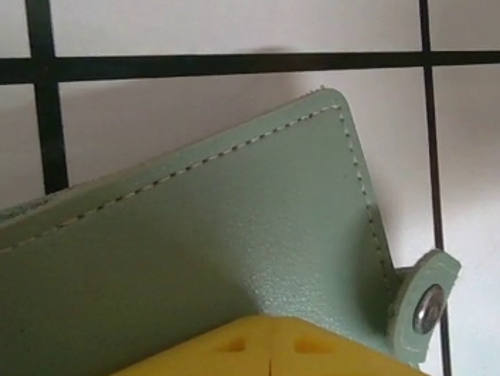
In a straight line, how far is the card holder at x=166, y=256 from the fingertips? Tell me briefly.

Right now, the card holder at x=166, y=256 is 2.6 centimeters from the gripper tips.

